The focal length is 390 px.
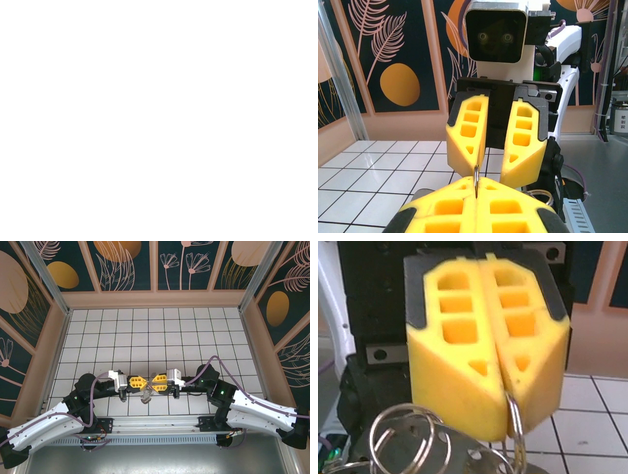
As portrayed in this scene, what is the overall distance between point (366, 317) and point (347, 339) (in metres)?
0.256

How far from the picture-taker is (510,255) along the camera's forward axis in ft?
0.466

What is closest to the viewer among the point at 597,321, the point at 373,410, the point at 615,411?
the point at 373,410

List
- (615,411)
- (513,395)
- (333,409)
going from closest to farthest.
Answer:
(513,395), (333,409), (615,411)

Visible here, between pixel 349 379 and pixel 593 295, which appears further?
pixel 593 295

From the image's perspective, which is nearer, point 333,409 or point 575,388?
point 333,409

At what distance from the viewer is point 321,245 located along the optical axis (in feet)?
1.448

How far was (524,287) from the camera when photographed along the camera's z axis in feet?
0.424

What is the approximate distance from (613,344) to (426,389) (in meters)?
0.710

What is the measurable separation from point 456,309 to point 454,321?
10 millimetres

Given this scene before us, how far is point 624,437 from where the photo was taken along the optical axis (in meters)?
0.573

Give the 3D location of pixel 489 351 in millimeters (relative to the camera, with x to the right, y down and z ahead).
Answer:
(5, -2, 108)

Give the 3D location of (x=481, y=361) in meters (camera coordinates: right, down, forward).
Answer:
(0.002, 0.001, 0.106)

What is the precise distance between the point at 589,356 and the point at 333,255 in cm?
52.3

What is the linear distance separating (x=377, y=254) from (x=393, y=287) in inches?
0.60

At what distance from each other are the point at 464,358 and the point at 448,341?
0.014m

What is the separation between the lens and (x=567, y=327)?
0.118 m

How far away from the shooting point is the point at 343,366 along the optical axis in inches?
15.74

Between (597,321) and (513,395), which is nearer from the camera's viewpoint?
(513,395)

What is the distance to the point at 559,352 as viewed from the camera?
11.6 centimetres

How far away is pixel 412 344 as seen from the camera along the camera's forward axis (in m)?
0.111

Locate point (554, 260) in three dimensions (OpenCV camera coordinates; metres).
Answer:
(0.037, -0.044, 0.174)

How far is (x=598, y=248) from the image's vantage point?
2.200ft
